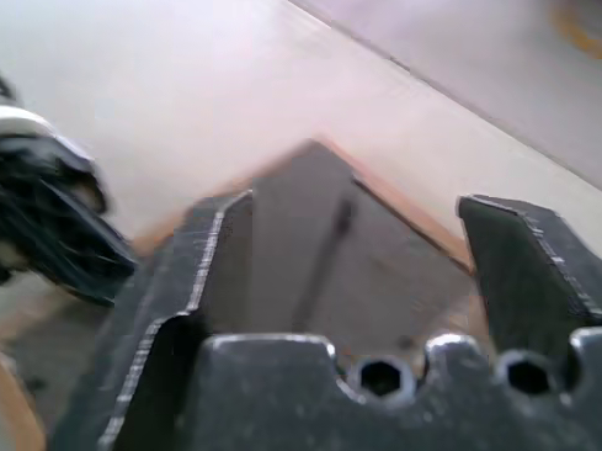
Operator: depth of point (20, 223)
Answer in m. Just the number.
Robot: 0.19
Operator: Tell me the distance from the viewpoint to point (587, 131). Answer in m. Just the number.
Robot: 0.25
Operator: Give the depth of point (349, 51) relative to the camera. Answer in m. Just the number.
Robot: 0.32
Operator: Can you measure point (349, 51) to point (20, 223) in m? Just the number.
Robot: 0.22
Operator: Which object, point (324, 353) or point (582, 123), has more distance to the camera?
Robot: point (582, 123)
Operator: Give me the range from the camera to point (188, 102). Answer in m. Just the number.
Robot: 0.32
Operator: What is the depth value of point (312, 130) in m? Just the number.
Robot: 0.29
